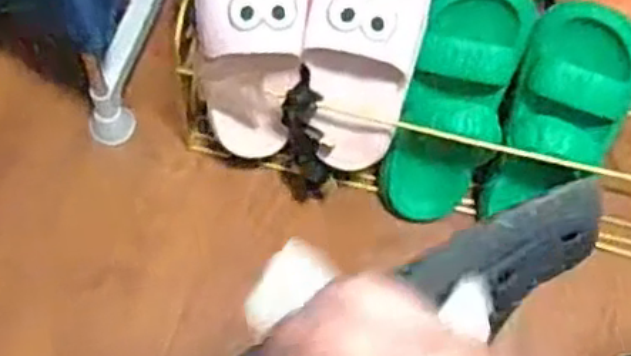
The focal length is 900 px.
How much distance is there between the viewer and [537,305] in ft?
3.276

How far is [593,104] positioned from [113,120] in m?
0.499

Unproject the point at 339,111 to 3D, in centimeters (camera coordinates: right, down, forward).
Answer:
(2.4, -6.5, 89.8)

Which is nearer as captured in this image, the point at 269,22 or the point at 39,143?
the point at 269,22

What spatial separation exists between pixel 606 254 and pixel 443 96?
283 millimetres

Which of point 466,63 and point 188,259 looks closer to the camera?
point 466,63

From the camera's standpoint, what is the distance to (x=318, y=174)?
95.3 centimetres

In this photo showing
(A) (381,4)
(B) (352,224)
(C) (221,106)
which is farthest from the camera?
(B) (352,224)

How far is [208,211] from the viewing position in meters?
1.015

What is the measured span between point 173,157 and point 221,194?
70 millimetres

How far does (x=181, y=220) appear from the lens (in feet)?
3.336

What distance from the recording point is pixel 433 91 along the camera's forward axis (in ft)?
2.916

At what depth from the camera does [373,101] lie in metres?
0.894

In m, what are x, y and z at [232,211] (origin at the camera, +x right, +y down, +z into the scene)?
(-0.093, 0.038, 1.014)

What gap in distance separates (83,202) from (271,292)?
2.143 feet

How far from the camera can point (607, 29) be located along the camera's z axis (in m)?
0.871

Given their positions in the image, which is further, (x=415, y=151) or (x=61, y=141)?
(x=61, y=141)

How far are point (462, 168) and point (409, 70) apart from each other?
5.29 inches

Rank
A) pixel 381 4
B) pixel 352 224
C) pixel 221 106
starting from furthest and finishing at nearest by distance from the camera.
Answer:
pixel 352 224 > pixel 221 106 > pixel 381 4

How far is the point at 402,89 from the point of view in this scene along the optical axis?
2.909 ft

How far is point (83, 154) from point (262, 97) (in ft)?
0.846

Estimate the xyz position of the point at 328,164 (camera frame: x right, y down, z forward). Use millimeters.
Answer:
(13, -14, 928)

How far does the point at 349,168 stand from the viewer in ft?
3.064
